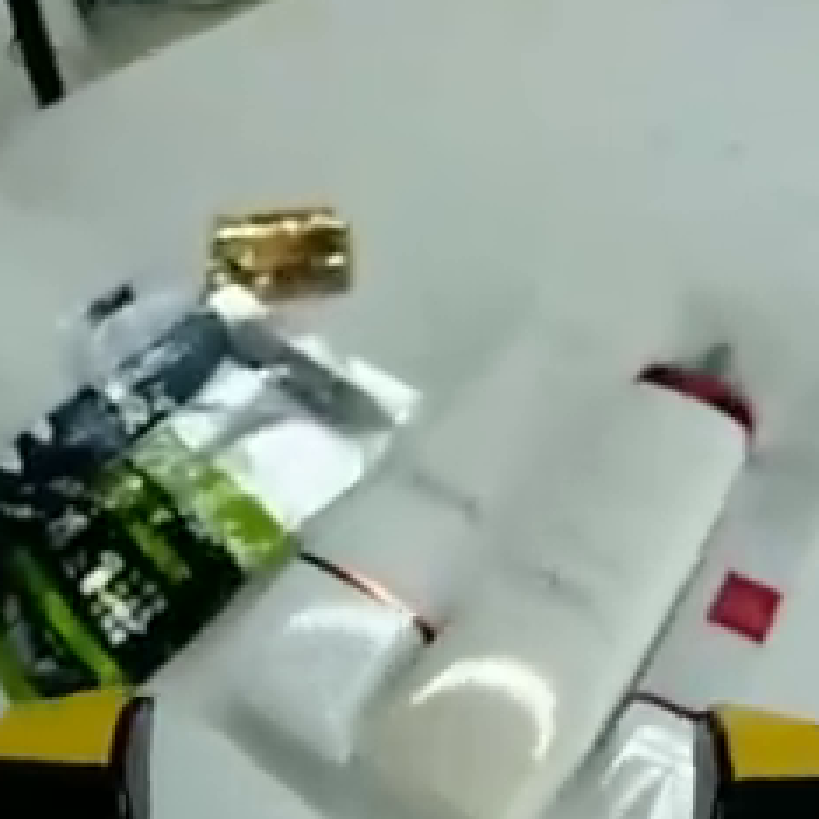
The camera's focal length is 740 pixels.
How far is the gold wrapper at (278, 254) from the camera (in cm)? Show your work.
Physical span ≈ 6.3 cm
Edges: (213, 261), (352, 247)
Apparent span = sqrt((352 - 213)^2 + (261 - 247)^2) = 140 px
Depth = focal length * physical span / apparent span = 740 * 6.3 / 140 = 33.3 cm
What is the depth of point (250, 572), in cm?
20.0
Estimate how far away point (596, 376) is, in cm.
23.4
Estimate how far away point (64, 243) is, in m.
0.358
